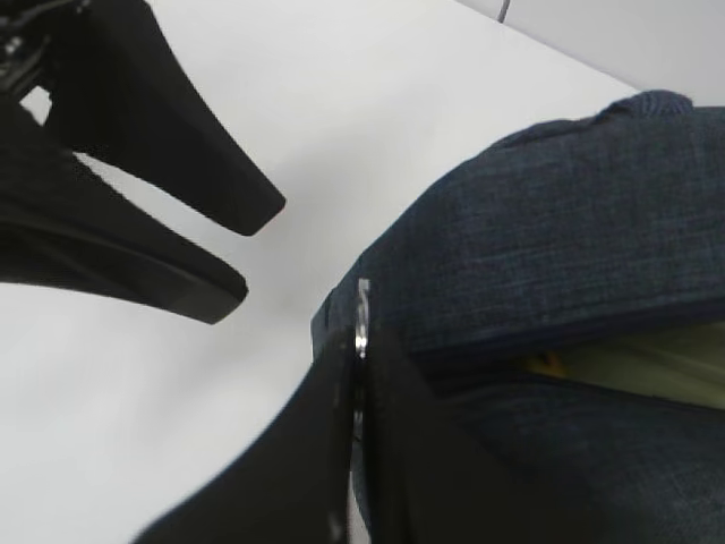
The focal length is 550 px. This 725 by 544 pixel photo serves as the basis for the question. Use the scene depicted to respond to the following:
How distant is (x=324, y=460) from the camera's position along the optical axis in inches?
2.83

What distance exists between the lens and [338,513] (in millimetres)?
61

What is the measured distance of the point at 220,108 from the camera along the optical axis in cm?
47.5

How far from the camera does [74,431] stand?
0.31 meters

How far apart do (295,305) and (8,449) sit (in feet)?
0.57

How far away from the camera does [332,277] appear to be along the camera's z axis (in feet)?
1.23

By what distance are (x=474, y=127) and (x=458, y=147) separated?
2.9cm

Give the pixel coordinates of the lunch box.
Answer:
(646,370)

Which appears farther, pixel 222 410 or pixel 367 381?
pixel 222 410

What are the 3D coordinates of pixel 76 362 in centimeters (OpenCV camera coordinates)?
(-17.1, 6.5, 33.2)

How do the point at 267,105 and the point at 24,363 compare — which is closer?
the point at 24,363

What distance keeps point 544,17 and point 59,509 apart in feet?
1.84

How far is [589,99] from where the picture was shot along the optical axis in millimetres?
503

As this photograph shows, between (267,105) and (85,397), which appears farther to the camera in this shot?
(267,105)

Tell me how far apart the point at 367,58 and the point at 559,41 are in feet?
0.64

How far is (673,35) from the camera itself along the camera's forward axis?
49.2 centimetres

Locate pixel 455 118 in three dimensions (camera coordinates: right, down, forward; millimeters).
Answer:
(78, -114, 477)

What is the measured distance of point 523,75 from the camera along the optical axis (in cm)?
51.8
